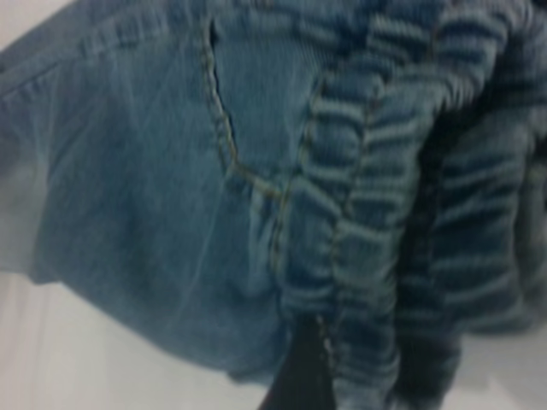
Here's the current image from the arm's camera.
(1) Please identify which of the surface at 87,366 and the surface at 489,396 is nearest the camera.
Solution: surface at 489,396
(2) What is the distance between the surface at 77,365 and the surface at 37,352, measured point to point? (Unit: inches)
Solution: 2.7
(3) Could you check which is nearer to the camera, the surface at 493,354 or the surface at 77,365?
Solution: surface at 493,354
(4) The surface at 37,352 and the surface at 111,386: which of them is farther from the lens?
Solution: surface at 37,352
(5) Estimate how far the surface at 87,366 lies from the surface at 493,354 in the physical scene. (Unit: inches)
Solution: 11.6
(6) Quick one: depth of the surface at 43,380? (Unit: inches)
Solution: 16.8
